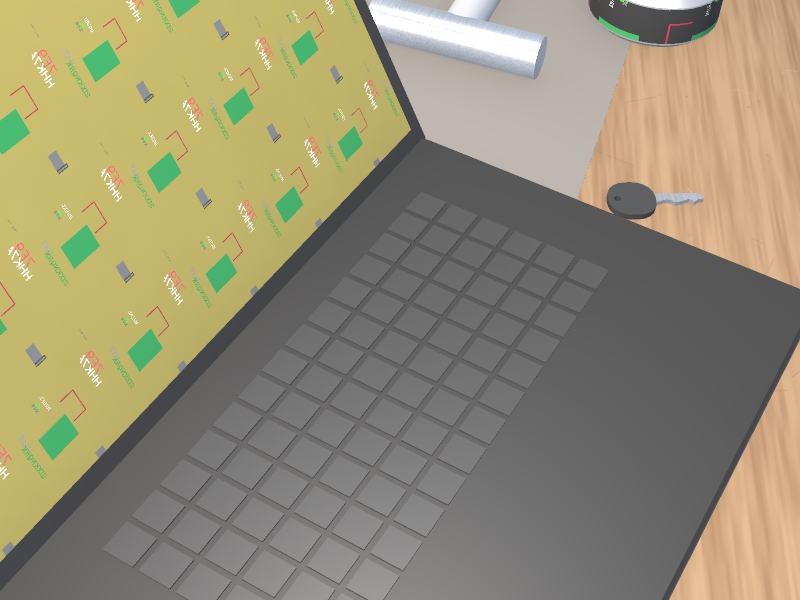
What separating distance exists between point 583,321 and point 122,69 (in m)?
0.248

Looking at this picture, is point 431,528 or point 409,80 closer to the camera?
point 431,528

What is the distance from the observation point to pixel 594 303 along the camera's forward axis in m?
0.624

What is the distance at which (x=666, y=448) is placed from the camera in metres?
0.563

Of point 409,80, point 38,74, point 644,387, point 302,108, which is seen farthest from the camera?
point 409,80

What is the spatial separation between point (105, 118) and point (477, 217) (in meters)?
0.212

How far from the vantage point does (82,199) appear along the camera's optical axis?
0.531 m

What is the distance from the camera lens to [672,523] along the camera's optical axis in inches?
21.09

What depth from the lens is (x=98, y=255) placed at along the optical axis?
53.8 cm

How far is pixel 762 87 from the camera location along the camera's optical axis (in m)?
0.772

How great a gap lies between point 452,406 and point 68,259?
183 millimetres

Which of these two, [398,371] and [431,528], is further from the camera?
[398,371]

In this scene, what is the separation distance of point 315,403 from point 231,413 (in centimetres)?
3.8

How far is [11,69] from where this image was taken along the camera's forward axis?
0.504m

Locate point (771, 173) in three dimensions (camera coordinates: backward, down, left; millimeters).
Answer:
(-716, -72, -213)

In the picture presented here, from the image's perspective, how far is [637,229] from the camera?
2.171ft

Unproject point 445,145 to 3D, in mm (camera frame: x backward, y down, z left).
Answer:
(-723, -89, -26)

